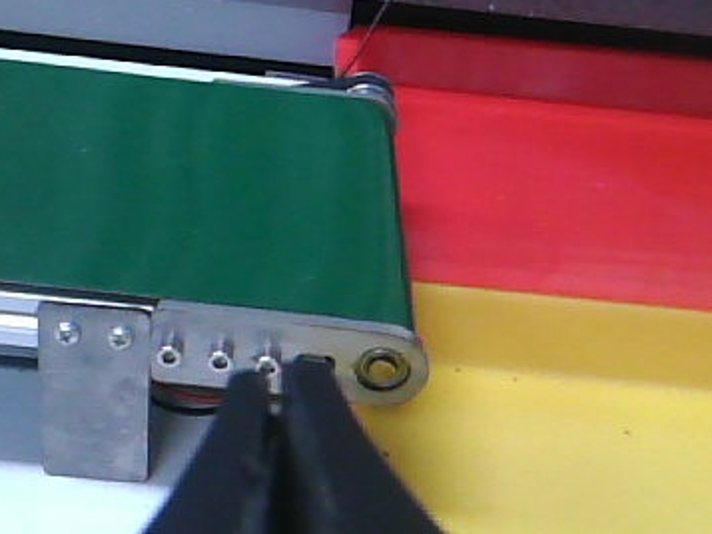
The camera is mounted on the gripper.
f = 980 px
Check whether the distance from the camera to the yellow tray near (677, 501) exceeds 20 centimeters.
Yes.

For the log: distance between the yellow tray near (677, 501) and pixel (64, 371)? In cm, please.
Estimated: 20.4 centimeters.

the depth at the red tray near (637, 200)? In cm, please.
The depth is 51.1 centimeters.

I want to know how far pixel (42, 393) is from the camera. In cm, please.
29.9 centimeters from the camera.

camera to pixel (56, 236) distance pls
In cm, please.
Estimated at 30.4 centimeters.

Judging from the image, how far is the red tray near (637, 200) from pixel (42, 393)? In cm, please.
It comes to 32.6 centimeters.

